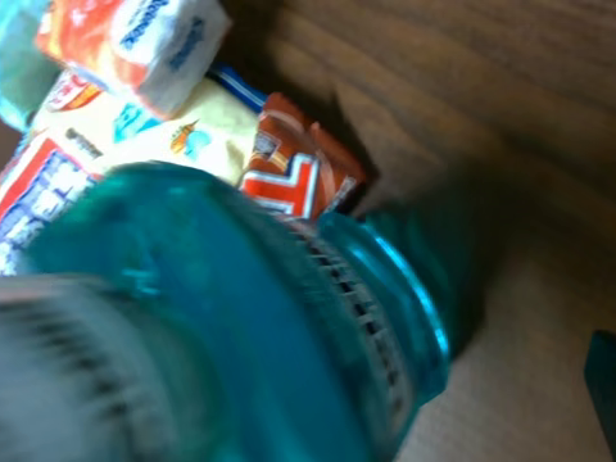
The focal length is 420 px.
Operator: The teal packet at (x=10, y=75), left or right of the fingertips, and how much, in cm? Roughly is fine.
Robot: left: 18
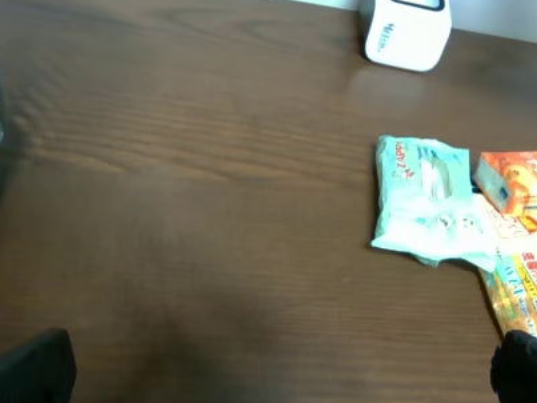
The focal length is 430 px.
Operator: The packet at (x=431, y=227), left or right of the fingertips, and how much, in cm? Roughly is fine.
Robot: right: 10
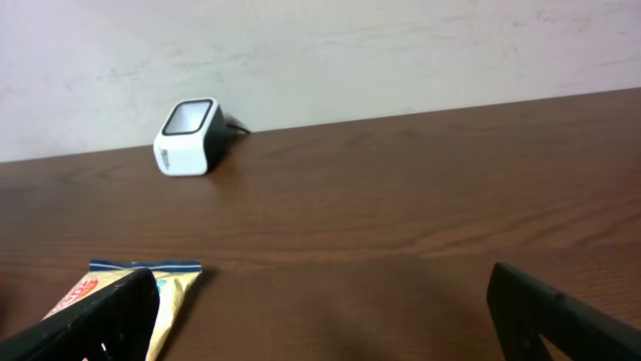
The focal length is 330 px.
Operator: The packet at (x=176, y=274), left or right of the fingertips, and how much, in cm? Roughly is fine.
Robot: left: 13
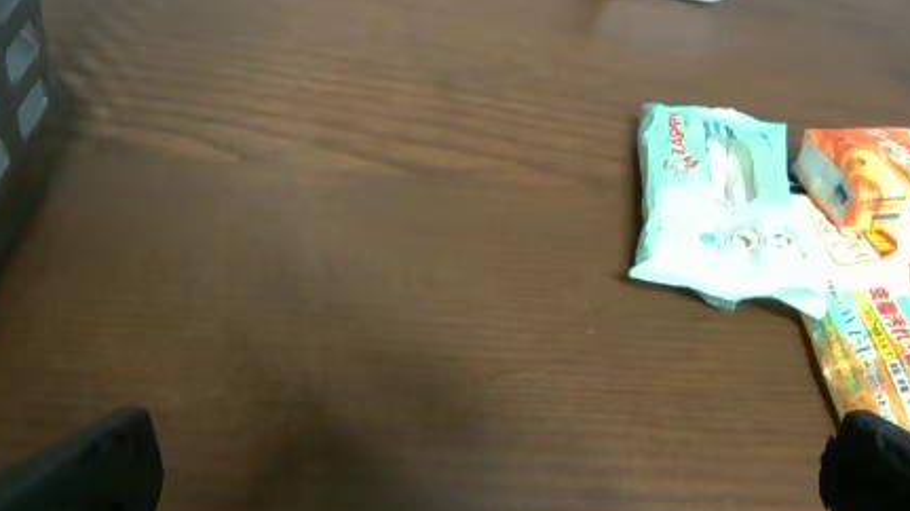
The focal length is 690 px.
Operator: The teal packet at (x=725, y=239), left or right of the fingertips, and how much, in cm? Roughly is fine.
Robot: right: 10
